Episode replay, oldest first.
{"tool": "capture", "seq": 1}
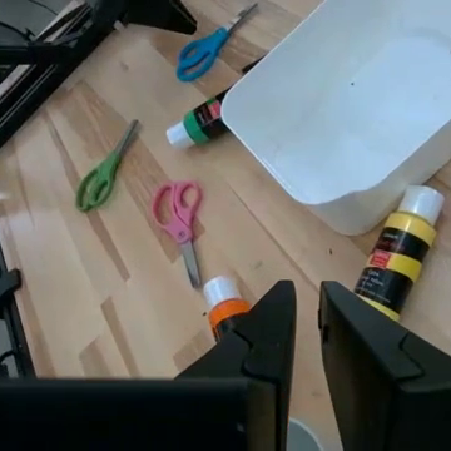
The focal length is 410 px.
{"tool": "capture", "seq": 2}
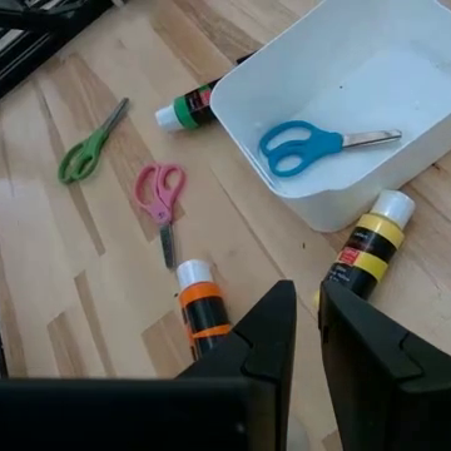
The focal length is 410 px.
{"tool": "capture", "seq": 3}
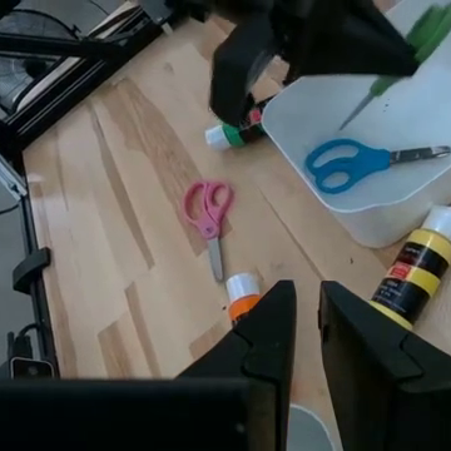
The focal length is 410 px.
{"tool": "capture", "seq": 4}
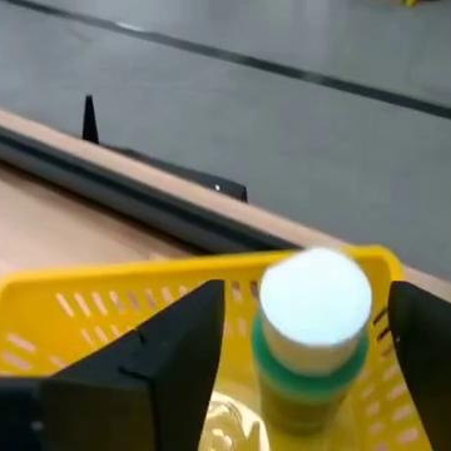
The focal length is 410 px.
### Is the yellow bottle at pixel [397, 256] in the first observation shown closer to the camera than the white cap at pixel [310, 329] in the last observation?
No.

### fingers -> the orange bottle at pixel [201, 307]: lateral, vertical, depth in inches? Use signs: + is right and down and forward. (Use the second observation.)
[-2.5, 4.2, 6.7]

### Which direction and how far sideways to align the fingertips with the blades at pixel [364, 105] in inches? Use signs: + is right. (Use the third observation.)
3.0

